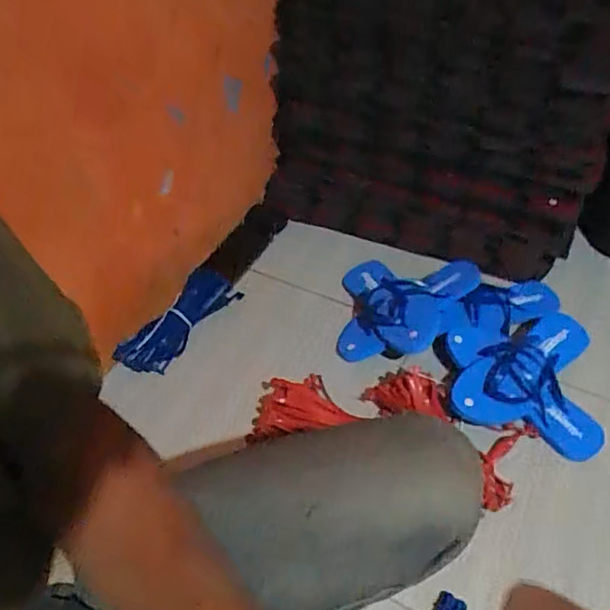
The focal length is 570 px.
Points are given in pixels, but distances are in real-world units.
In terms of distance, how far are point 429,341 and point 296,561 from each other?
541 millimetres

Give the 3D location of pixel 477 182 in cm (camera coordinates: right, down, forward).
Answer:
(28.4, -20.2, 93.8)

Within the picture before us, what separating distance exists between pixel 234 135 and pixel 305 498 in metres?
0.719

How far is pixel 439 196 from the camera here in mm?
1012

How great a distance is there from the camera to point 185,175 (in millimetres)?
928

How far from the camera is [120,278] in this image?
37.30 inches

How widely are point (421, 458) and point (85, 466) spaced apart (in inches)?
8.37

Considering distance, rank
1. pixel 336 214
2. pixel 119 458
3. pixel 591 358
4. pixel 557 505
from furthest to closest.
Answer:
pixel 336 214, pixel 591 358, pixel 557 505, pixel 119 458

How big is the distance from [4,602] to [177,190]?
28.31 inches

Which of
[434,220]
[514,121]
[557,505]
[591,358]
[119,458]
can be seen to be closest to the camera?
[119,458]

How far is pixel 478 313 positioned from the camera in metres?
0.883

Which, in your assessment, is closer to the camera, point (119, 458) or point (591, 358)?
point (119, 458)

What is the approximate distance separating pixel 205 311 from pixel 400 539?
67.9 centimetres

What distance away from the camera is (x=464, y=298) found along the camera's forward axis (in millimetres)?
876

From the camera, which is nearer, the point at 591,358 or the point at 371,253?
the point at 591,358

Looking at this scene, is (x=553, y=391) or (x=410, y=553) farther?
(x=553, y=391)

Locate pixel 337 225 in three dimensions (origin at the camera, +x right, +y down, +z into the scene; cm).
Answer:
(6.8, -16.6, 118.3)

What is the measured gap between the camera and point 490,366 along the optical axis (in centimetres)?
80.6

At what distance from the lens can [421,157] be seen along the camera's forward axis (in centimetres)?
104.6

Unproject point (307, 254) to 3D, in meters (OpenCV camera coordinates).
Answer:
(0.004, -0.097, 1.084)

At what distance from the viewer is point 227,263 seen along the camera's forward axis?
3.758ft

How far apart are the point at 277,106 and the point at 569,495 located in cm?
82.4

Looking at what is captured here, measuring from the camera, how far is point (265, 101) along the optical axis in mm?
1076
